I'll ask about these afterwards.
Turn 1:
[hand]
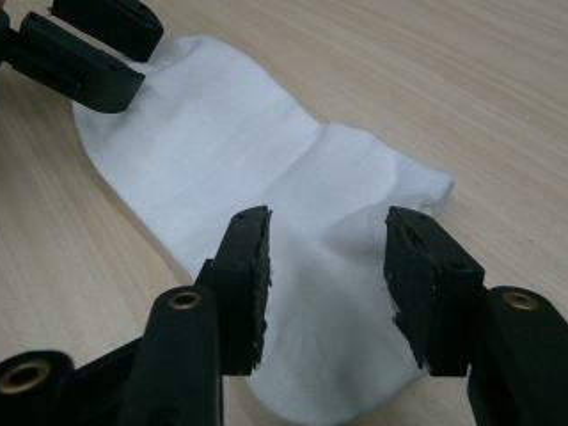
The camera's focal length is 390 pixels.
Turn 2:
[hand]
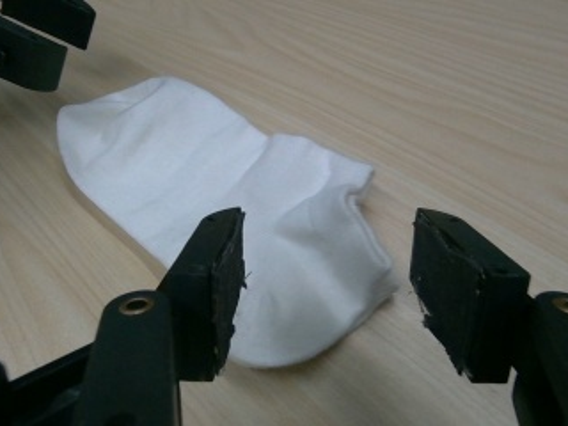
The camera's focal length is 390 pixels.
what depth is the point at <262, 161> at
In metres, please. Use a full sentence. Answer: From the viewpoint of this photo, the point at <262, 161> is 0.172 metres away.
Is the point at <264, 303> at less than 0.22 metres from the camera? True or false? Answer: true
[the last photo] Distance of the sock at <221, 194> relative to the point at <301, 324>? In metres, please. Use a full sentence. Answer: Going straight from the point at <301, 324> to the sock at <221, 194> covers 0.069 metres.
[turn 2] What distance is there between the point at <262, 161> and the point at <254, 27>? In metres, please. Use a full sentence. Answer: A straight line from the point at <262, 161> to the point at <254, 27> would be 0.146 metres long.
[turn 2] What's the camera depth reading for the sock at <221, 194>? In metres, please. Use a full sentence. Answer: The range from the camera to the sock at <221, 194> is 0.173 metres.
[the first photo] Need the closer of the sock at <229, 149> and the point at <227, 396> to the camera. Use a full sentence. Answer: Between the sock at <229, 149> and the point at <227, 396>, the one that comes first in depth is the point at <227, 396>.
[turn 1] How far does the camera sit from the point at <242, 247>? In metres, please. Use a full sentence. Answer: Measured from the camera, the point at <242, 247> is 0.076 metres away.
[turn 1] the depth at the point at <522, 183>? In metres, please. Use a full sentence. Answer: The point at <522, 183> is at a depth of 0.143 metres.
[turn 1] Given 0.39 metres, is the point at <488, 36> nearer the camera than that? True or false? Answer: true
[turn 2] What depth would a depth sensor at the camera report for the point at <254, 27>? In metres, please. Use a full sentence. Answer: The scene depth at the point at <254, 27> is 0.270 metres.
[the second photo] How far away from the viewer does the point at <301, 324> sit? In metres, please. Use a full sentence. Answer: From the look of it, the point at <301, 324> is 0.136 metres from the camera.
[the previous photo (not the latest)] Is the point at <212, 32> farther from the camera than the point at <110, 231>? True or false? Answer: true
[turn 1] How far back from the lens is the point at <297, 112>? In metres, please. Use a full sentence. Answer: The range from the camera to the point at <297, 112> is 0.167 metres.
